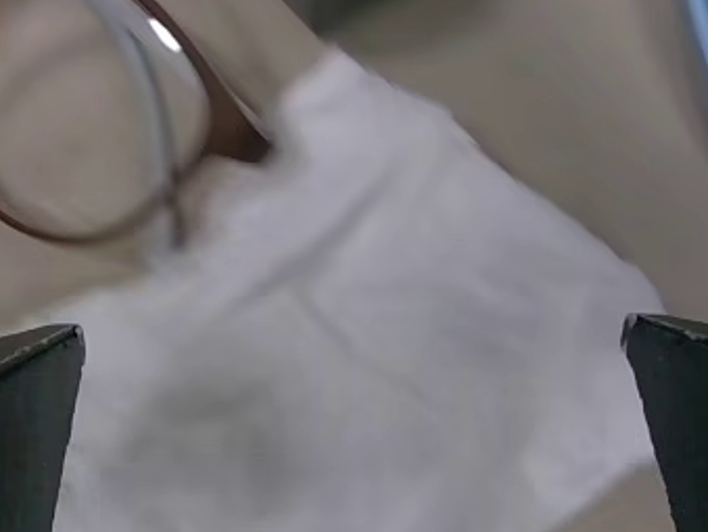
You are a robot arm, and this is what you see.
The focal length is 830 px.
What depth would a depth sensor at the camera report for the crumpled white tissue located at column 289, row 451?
Roughly 5.1 in.

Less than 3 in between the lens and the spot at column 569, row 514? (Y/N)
N.

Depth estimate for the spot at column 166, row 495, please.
Roughly 5.0 in.

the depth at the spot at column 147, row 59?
Roughly 5.7 in.

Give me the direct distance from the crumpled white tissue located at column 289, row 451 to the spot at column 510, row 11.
Roughly 3.4 in.

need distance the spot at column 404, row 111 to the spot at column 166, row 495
Roughly 3.0 in.

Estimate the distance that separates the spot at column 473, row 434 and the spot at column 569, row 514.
Roughly 0.7 in.

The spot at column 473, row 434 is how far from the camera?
Roughly 5.3 in.

